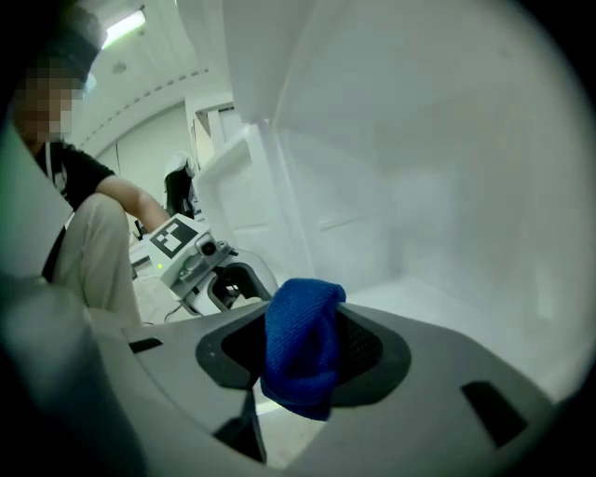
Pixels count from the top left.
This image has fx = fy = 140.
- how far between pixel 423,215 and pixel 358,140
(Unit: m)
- 0.152 metres
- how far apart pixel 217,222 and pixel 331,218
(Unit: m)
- 0.327 metres
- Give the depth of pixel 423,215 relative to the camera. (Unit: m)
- 0.173 metres
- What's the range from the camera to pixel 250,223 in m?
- 0.312 metres
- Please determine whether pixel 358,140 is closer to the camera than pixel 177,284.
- no
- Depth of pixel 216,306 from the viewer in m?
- 0.130 metres
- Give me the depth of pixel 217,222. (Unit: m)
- 0.367 metres
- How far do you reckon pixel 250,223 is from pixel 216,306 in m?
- 0.212 metres
